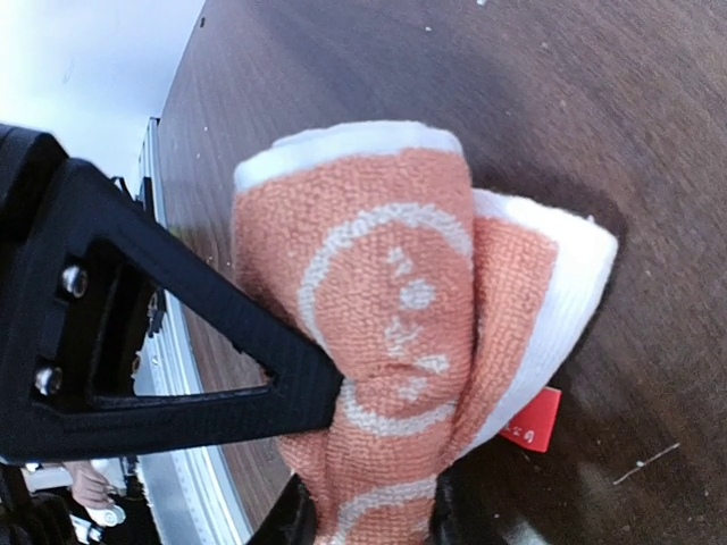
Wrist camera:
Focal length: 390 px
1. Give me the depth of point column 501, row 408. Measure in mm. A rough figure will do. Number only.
76
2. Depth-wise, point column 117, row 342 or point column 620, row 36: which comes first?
point column 620, row 36
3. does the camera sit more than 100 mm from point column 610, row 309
no
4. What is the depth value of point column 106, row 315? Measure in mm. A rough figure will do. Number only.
73
